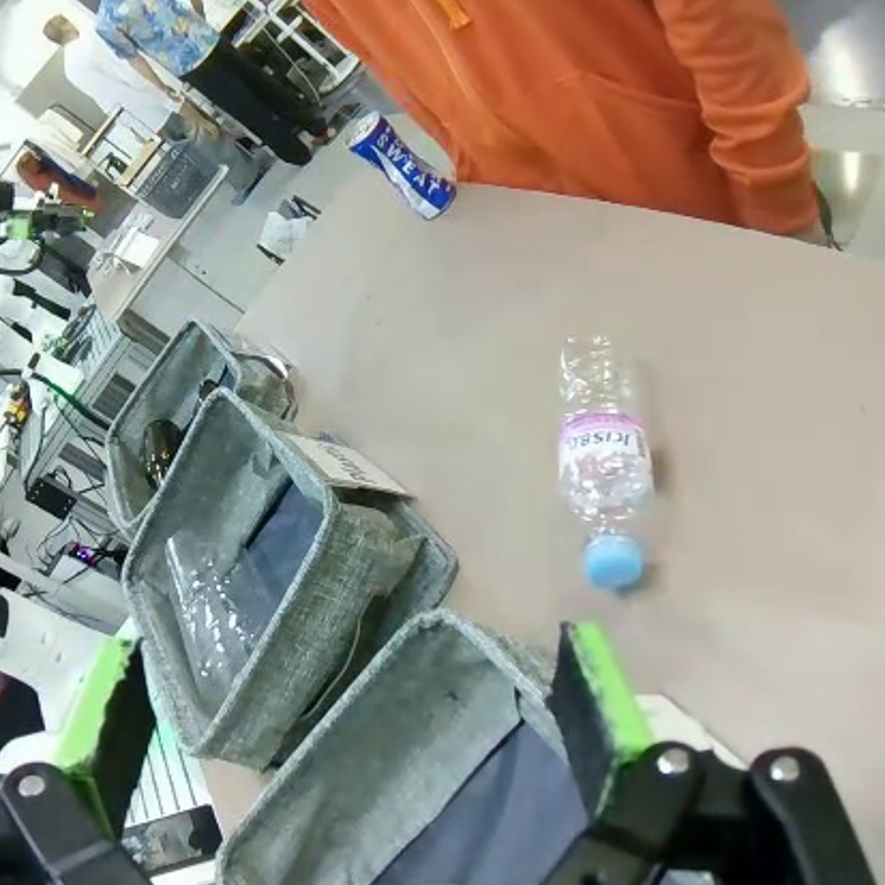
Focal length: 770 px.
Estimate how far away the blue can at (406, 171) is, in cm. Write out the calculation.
True span ≈ 14.0 cm
Edge pixels: (356, 123), (447, 211)
Span in the image = √((447 - 356)² + (211 - 123)²) = 127 px
Distance from the camera = focal length · true span / span in the image = 770 · 14.0 / 127 = 84.9 cm
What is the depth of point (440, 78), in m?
0.732
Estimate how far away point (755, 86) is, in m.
0.536
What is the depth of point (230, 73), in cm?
419.7
